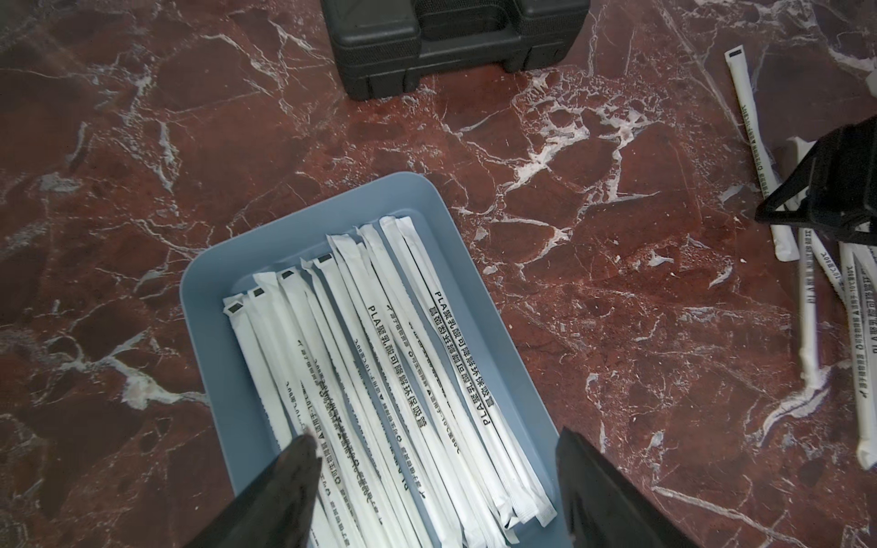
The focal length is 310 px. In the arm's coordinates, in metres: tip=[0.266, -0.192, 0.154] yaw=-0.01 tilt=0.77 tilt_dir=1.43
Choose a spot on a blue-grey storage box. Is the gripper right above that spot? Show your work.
Blue-grey storage box: at (400, 195)
Spot straight below the gripper: (415, 403)
Gap right in the image: about -0.016 m
Gap up in the image: about 0.151 m
Image right, in the arm's axes = (cos(yaw), sin(yaw)) = (cos(-0.01), sin(-0.01)) = (1.000, -0.010)
Image up, in the arm's axes = (-sin(yaw), cos(yaw)) = (0.010, 1.000)
Move = gap right * image right + gap up * image up = -0.016 * (1.000, -0.010) + 0.151 * (0.010, 1.000) = (-0.014, 0.151) m
Target = tip + move = (0.266, -0.192) + (-0.014, 0.151) = (0.252, -0.041) m
Distance to move = sqrt((-0.014)^2 + 0.151^2) = 0.152 m
Lined up (within 0.02 m)? 0.152 >= 0.02, so no
